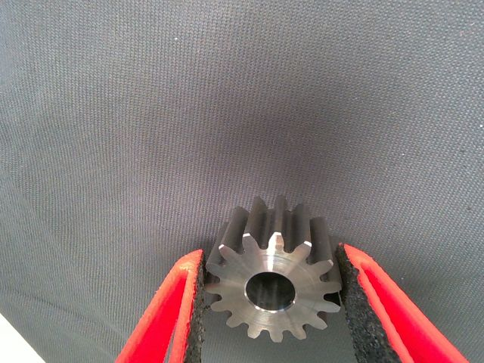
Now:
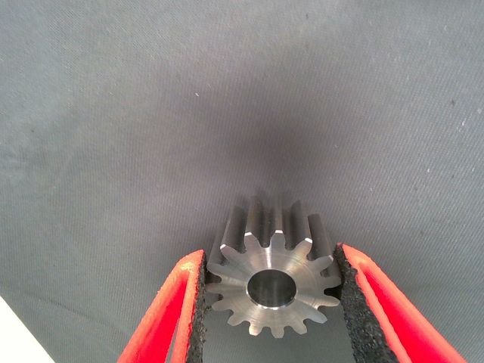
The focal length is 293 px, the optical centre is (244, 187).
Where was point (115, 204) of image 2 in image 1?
[92, 190]
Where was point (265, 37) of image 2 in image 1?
out of view
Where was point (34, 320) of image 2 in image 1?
[19, 318]
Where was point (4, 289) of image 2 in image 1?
out of view
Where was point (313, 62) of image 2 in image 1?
out of view
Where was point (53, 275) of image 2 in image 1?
[34, 270]
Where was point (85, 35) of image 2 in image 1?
out of view
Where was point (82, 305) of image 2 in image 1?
[68, 302]
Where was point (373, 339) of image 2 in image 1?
on the gripper
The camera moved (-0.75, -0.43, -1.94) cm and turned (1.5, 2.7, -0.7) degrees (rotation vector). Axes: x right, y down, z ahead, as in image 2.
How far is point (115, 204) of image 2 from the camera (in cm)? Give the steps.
Match in image 1: (92, 190)
Lens distortion: small
Without the rotation = (92, 190) rotated by (-1.5, -2.7, 0.7) degrees = (74, 196)
Shift in x = 74 − 115 = -41 px
Pixels from centre = 74 − 244 = -170 px
Depth = (focal length × move right − pixels from centre × move ahead) / shift = (293 × (-0.75) − (-170) × (-1.94)) / (-41) = (-219.75 − 329.8) / (-41) = -549.55 / (-41) = 13.4 cm
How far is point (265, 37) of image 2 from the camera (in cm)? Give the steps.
Match in image 1: out of view, so can't triangulate
Estimated depth ≈ 10.1 cm
